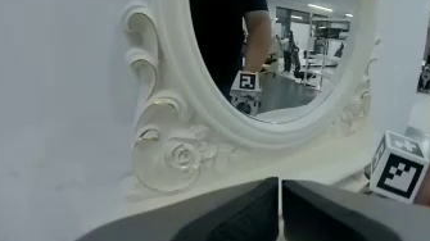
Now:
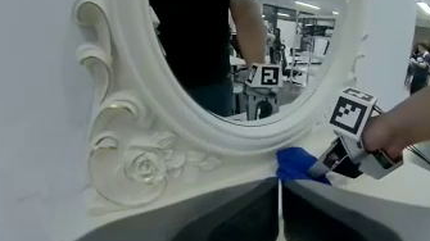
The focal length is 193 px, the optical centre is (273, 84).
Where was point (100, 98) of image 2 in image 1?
[146, 95]
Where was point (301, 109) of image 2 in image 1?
[317, 109]
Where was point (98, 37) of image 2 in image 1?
[143, 43]
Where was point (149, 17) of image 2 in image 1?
[190, 23]
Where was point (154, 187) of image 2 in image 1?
[189, 175]
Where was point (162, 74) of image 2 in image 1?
[201, 75]
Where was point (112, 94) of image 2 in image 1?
[157, 92]
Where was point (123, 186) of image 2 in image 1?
[162, 174]
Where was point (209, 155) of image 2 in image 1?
[238, 148]
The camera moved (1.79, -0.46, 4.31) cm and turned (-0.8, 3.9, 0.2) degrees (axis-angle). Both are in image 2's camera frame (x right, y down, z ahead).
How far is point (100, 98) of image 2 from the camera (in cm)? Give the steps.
Same point in image 1: (146, 95)
Lens distortion: too large to triangulate
Depth by eye ~ 20.1 cm
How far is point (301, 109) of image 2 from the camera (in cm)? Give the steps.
Same point in image 1: (317, 109)
Lens distortion: small
With the camera's turn undone = (317, 109) rotated by (0.8, -3.9, -0.2) degrees = (303, 106)
Parallax in y = 106 - 109 = -3 px, too small to triangulate
Depth by eye ~ 47.2 cm
